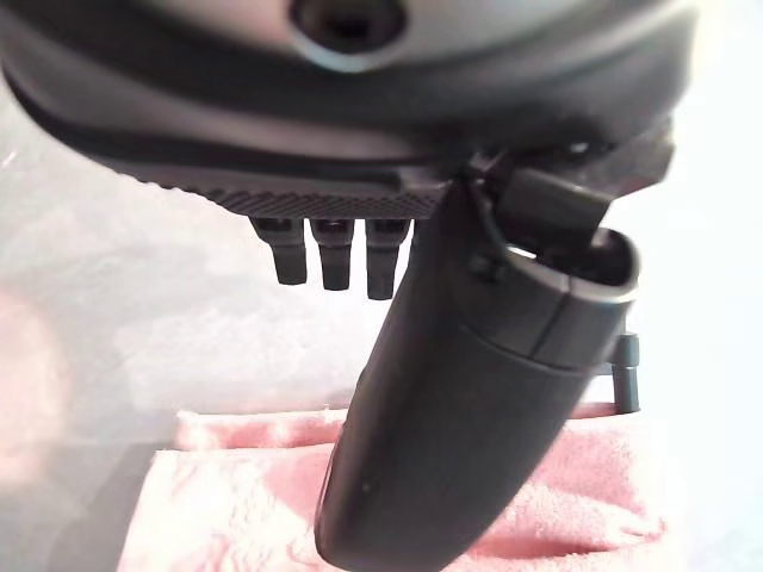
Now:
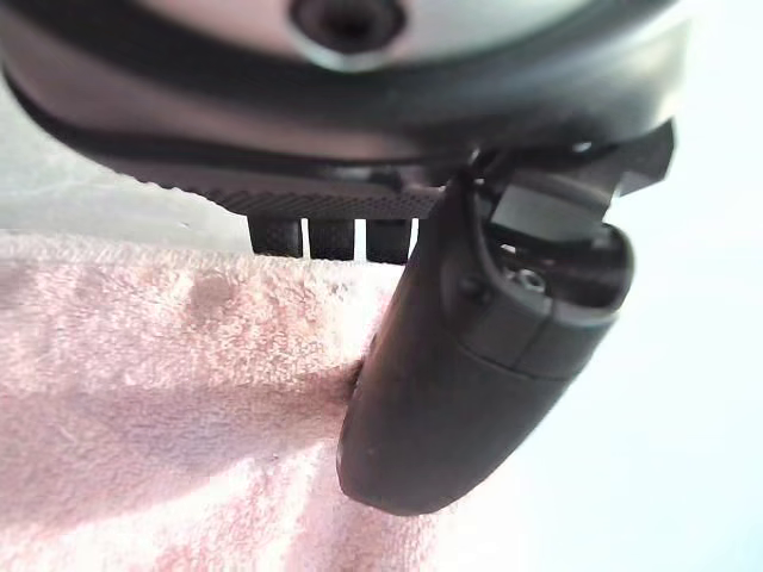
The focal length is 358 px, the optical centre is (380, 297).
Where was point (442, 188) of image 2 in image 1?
on the gripper
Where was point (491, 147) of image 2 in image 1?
on the gripper
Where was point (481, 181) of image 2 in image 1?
on the gripper
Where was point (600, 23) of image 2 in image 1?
on the gripper
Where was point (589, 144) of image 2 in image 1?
on the gripper
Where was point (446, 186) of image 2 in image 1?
on the gripper
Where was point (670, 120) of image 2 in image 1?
on the gripper
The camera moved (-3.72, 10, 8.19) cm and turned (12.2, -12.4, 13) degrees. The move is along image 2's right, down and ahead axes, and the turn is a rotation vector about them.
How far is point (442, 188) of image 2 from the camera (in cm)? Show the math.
Match in image 1: it moves with the camera, so can't triangulate
Depth by eye: about 6.0 cm
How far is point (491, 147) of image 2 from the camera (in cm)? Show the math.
Match in image 1: it moves with the camera, so can't triangulate
Depth by eye: about 5.1 cm
